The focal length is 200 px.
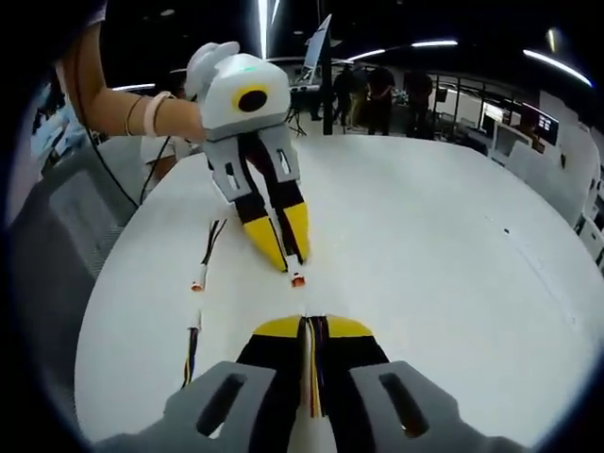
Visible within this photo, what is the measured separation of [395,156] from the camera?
415 millimetres

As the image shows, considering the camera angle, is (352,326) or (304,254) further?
(304,254)

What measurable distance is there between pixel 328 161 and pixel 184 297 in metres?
0.331

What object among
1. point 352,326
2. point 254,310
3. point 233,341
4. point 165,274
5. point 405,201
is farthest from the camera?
point 405,201

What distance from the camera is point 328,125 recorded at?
671mm

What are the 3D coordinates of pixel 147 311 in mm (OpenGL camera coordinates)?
(-143, -74, -123)

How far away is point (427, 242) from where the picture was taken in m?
0.188

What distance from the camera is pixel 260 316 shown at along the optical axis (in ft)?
0.434

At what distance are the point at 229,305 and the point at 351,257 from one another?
0.112 metres

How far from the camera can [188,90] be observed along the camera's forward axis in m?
0.110

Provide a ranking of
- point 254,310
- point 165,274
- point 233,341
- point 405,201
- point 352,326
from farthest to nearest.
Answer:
point 405,201 → point 165,274 → point 254,310 → point 233,341 → point 352,326

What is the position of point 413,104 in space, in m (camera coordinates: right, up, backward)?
(2.228, 2.641, -3.154)

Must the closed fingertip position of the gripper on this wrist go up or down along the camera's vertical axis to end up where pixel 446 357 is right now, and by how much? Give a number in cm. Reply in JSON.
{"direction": "down", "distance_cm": 3.6}

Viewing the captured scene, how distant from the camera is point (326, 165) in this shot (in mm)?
353

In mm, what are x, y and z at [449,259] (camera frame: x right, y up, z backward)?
(146, -31, -167)

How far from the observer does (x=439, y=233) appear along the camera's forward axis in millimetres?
199

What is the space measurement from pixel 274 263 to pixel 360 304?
81mm

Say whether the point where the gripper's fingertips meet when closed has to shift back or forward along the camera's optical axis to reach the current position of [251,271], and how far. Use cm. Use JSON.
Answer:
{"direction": "forward", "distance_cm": 3.8}

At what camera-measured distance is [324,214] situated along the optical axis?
229 mm

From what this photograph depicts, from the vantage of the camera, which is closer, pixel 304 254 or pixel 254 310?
pixel 254 310

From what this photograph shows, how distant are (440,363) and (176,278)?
23.1 cm

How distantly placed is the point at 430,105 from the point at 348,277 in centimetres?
464.1

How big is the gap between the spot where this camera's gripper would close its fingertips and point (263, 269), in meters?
0.067

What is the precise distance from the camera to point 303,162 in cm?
36.4

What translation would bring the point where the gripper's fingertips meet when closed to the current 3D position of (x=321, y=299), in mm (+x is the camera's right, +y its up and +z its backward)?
(-1, 2, -16)

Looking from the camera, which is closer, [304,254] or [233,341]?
[233,341]

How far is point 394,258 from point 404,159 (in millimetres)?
333
